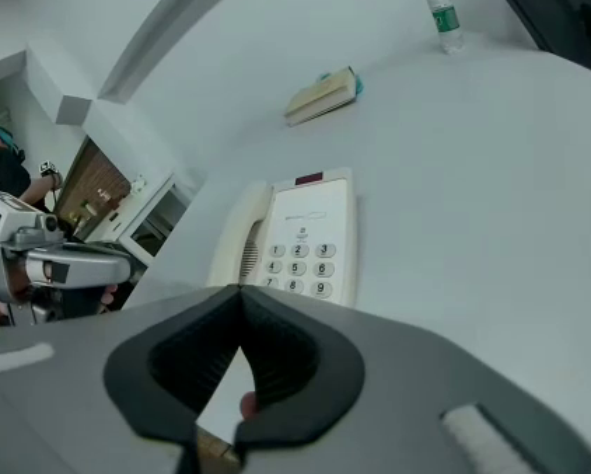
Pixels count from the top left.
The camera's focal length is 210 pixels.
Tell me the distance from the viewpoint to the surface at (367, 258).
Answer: 10.0 inches
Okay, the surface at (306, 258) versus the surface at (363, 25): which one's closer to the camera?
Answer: The surface at (306, 258)
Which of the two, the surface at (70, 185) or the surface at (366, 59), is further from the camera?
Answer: The surface at (70, 185)
